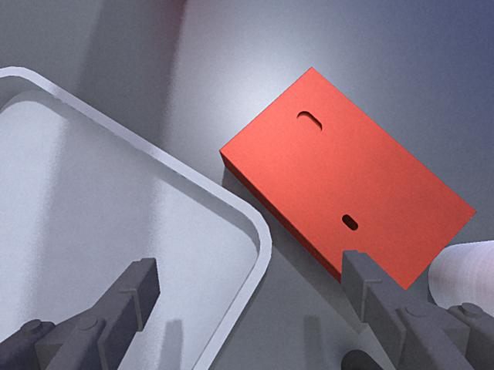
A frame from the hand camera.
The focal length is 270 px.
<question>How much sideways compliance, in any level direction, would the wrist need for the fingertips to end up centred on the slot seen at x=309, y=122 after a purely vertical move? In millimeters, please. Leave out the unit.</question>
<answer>91</answer>
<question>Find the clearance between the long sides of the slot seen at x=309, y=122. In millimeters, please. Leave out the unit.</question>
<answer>10</answer>
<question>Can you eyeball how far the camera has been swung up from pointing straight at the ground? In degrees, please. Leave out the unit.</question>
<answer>11</answer>
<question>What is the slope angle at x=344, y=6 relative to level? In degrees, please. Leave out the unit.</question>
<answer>0</answer>
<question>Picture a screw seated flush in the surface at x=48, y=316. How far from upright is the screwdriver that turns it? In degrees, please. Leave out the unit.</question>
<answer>0</answer>
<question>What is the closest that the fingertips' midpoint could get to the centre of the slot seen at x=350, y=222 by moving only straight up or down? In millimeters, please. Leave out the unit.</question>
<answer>61</answer>
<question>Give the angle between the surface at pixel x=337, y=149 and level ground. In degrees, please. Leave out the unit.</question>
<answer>0</answer>
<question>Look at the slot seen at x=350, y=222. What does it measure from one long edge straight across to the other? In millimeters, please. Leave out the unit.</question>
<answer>5</answer>
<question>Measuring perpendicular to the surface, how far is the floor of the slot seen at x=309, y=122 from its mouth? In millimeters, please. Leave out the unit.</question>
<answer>3</answer>
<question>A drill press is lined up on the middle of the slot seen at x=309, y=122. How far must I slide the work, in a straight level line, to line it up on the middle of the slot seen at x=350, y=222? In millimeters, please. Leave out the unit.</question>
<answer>64</answer>
